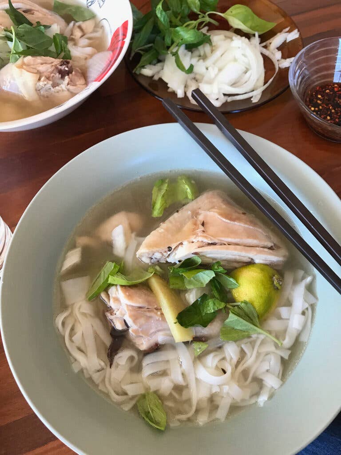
1. What does the green herb leaf located at (x=243, y=324) measure across? No need to be exact.
1 in
2. Quick check: width of the chicken piece located at (x=212, y=235)? No need to be exact.
2 in
